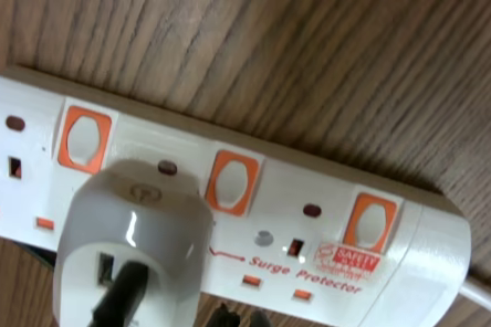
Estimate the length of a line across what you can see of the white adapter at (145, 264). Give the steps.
Real size ~ 4.4 cm
Endpoints: (59, 246), (202, 276)
Apparent size = sqrt((202 - 59)**2 + (276 - 246)**2) = 146 px
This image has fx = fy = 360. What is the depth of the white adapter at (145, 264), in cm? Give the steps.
Depth = focal length * real size / apparent size = 360 * 4.4 / 146 = 10.8 cm
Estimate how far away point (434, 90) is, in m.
0.13
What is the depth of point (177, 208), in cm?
10.8
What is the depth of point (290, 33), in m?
0.13
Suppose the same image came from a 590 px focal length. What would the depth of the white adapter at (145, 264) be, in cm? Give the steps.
Depth = focal length * real size / apparent size = 590 * 4.4 / 146 = 17.8 cm
